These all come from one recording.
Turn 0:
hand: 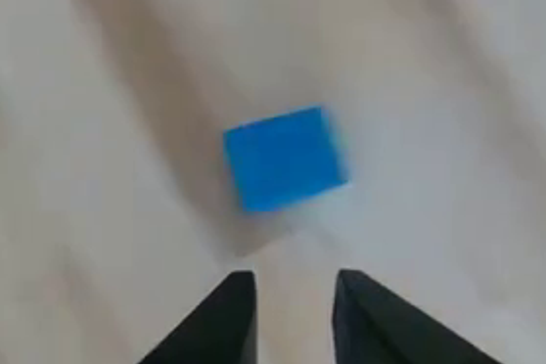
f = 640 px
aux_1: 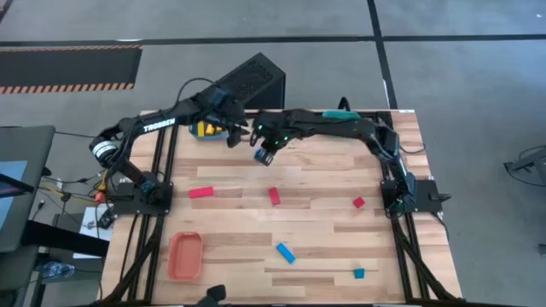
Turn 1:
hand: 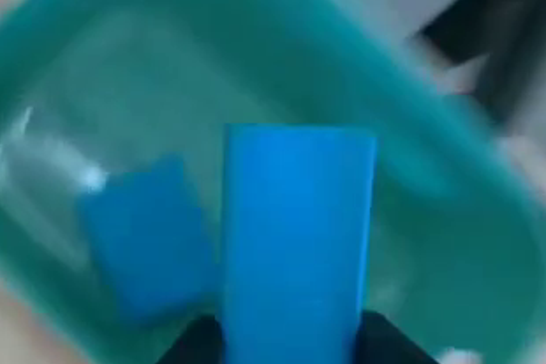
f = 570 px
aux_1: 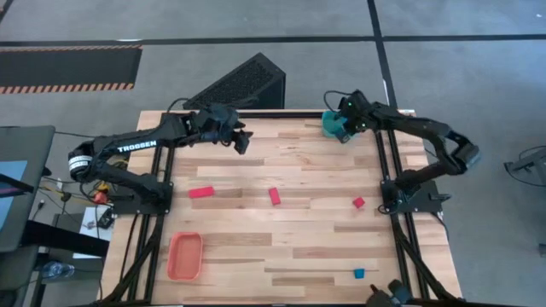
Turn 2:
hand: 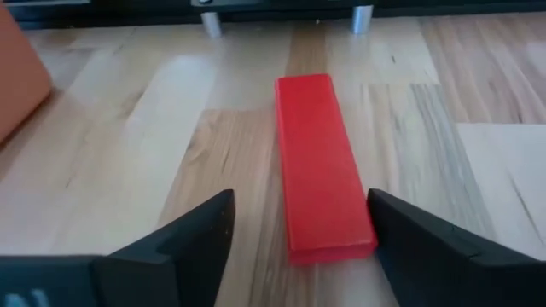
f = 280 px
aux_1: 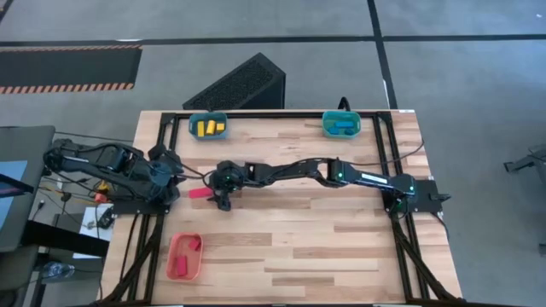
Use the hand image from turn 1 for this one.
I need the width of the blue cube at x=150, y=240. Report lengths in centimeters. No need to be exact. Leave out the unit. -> 3
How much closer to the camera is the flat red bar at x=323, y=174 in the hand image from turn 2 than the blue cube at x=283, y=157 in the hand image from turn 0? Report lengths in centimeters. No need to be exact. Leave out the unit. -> 13
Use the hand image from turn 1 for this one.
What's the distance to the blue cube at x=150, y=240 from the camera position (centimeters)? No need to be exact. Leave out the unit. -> 16
